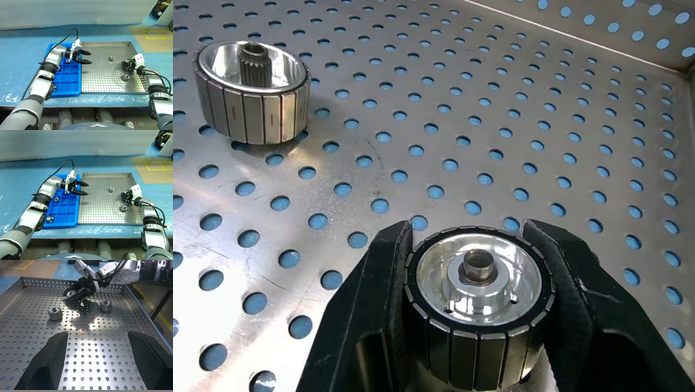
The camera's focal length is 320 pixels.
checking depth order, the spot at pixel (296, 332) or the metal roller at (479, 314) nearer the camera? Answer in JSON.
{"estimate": "metal roller at (479, 314)"}
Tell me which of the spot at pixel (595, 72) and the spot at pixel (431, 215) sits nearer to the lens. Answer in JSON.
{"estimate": "spot at pixel (431, 215)"}
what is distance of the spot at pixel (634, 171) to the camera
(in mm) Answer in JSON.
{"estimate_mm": 153}
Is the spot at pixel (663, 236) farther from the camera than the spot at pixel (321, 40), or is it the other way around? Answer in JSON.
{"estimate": "spot at pixel (321, 40)"}
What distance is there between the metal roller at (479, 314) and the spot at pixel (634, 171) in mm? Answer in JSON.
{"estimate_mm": 125}
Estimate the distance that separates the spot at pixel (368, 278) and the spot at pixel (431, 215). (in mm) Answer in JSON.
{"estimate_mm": 56}
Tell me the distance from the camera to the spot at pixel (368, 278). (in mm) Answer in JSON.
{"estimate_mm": 70}
